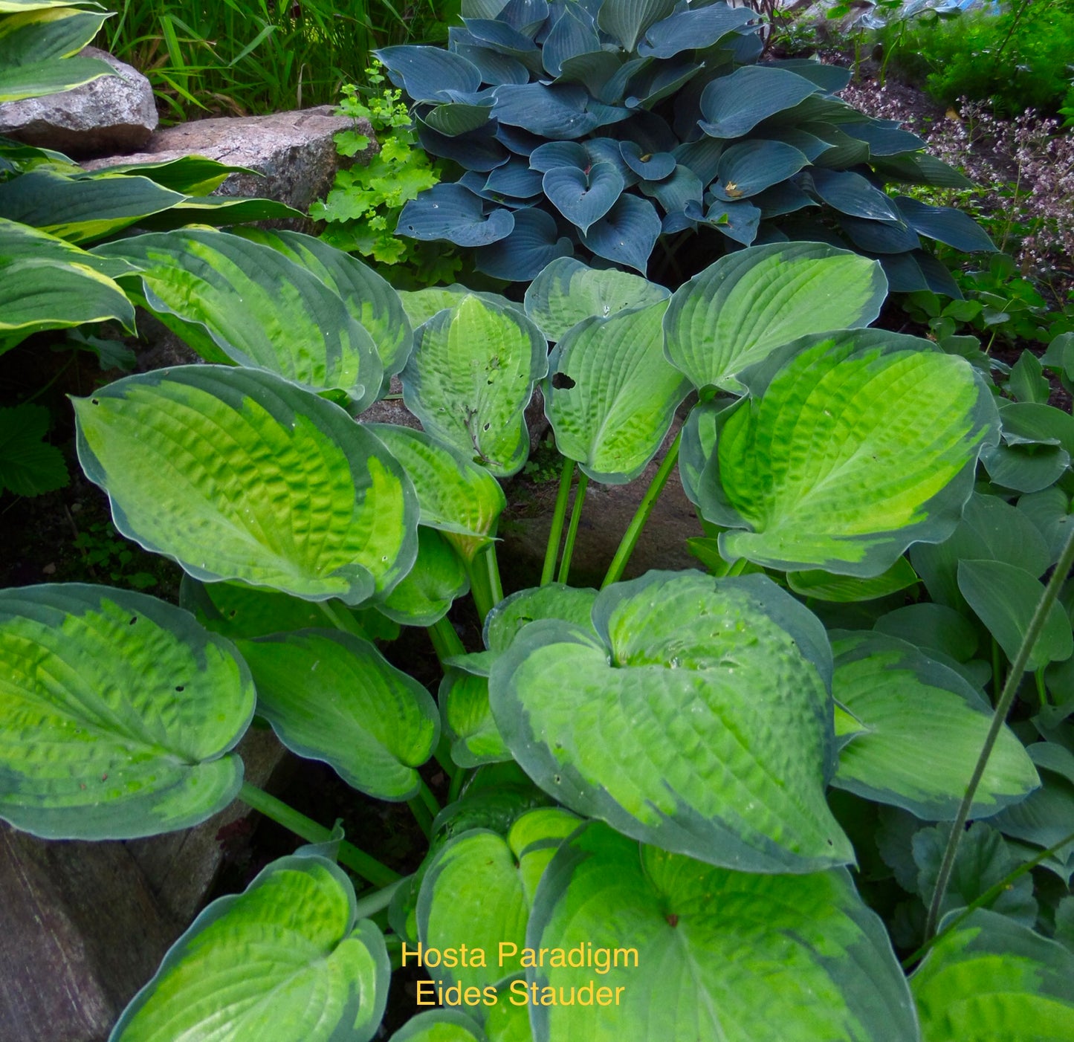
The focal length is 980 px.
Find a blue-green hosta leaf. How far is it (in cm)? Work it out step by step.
Position in the image: (698, 710)
Opposite edges: (508, 649), (827, 778)
Apparent span = √((827 - 508)² + (778 - 649)²) = 344 px
Real span ≈ 18.9 cm
Distance = focal length · real span / apparent span = 980 · 18.9 / 344 = 53.8 cm
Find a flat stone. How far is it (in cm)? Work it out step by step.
Position in the image: (262, 151)
Opposite edges: (86, 163), (374, 152)
Apparent span = √((374 - 86)² + (163 - 152)²) = 288 px
Real span ≈ 40.6 cm
Distance = focal length · real span / apparent span = 980 · 40.6 / 288 = 138.2 cm
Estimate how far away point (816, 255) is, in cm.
86.4
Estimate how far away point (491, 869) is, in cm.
64.8
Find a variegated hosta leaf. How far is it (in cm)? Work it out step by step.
Position in the image: (709, 950)
Opposite edges: (528, 925), (905, 983)
Apparent span = √((905 - 528)² + (983 - 925)²) = 381 px
Real span ≈ 21.2 cm
Distance = focal length · real span / apparent span = 980 · 21.2 / 381 = 54.5 cm
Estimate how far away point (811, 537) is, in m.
0.668
